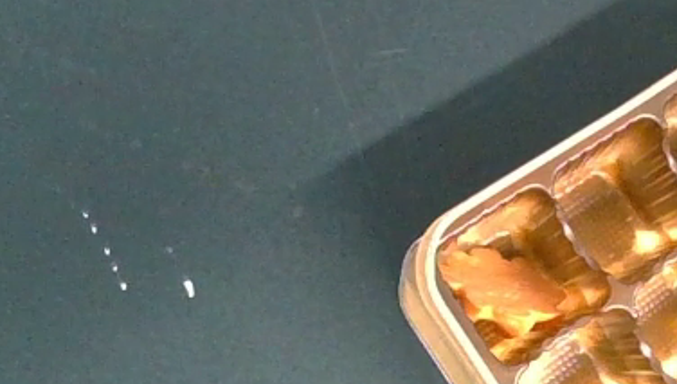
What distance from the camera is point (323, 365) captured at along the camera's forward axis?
265 millimetres

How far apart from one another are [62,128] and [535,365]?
17.6cm

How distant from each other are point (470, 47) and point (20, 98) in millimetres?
154

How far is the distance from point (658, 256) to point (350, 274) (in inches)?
4.06

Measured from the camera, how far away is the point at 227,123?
280 millimetres

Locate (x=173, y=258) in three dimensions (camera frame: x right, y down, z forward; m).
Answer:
(-0.053, 0.022, 0.270)

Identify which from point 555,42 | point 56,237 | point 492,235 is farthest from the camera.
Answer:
point 555,42

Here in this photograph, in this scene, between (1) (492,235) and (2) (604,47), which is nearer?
(1) (492,235)

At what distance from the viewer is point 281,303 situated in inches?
10.56

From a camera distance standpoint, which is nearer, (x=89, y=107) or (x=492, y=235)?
(x=492, y=235)

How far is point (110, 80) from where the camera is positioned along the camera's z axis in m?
0.281

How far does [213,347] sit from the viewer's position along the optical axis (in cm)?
26.5

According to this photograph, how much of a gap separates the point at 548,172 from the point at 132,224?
0.450 feet

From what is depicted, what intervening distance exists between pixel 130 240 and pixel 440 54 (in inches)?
4.91

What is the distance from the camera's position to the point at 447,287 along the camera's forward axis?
0.711ft

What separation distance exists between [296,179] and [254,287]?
0.129 feet

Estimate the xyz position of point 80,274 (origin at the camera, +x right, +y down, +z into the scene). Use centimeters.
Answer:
(-8.1, 2.7, 26.8)

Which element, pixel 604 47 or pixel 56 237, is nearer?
pixel 56 237

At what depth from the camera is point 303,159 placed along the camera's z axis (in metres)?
0.278

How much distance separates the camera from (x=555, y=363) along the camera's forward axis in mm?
261

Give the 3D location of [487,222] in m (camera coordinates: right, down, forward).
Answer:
(0.046, 0.009, 0.235)

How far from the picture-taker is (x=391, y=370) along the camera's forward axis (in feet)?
0.869

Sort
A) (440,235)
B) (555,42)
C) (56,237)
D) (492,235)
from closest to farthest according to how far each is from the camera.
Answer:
(440,235) < (492,235) < (56,237) < (555,42)
